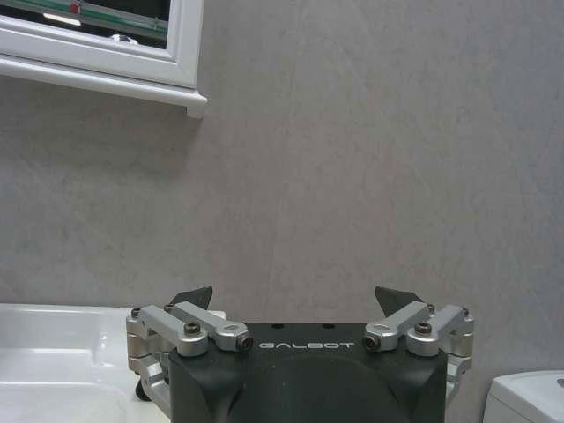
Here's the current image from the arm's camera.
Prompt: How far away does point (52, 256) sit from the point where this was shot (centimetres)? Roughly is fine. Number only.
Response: 59

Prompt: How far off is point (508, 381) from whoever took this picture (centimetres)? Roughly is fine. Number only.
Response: 76

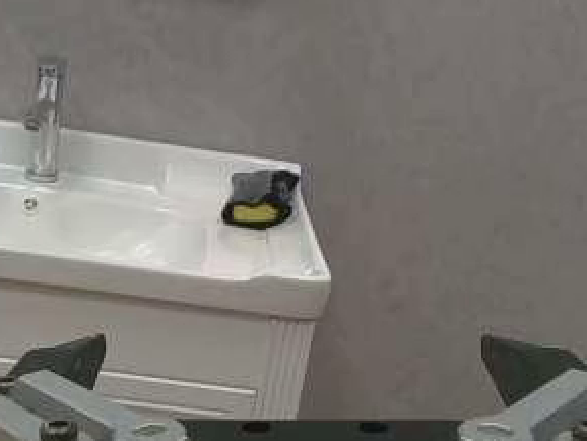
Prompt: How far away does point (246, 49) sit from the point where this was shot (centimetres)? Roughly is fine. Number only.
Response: 117

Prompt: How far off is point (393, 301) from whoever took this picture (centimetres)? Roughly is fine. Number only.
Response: 128

